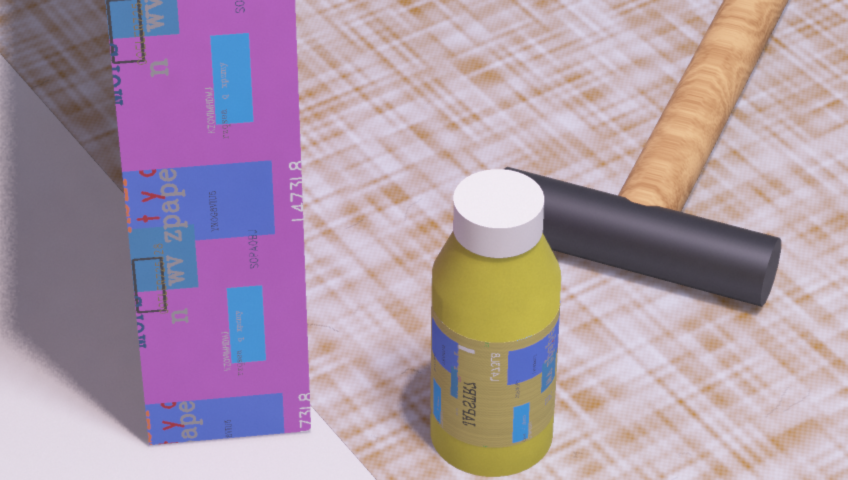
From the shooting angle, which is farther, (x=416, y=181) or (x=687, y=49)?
(x=687, y=49)

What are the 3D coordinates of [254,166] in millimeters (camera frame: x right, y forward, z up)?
(-55, 830, 24)

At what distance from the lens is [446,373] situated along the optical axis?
0.875 m

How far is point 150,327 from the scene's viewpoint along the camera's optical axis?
0.871 metres

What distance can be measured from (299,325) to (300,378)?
1.01 inches

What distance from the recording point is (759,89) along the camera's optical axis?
1.065 m

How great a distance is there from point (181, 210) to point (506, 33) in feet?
0.956

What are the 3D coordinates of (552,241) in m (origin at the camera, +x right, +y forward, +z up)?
(0.049, 0.975, -0.001)

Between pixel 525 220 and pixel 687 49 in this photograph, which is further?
pixel 687 49

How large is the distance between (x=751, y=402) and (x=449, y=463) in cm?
11.5

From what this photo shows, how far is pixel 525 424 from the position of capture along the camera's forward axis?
2.904 feet

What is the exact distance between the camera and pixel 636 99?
41.73 inches

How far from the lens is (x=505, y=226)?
0.831 meters

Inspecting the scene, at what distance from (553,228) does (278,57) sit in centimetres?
20.2

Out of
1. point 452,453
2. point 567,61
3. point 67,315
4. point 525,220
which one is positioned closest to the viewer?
point 525,220

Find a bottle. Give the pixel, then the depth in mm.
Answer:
(494, 329), 851 mm

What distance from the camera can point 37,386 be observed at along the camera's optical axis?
0.932m

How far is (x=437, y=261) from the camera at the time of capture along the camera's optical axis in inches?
33.94
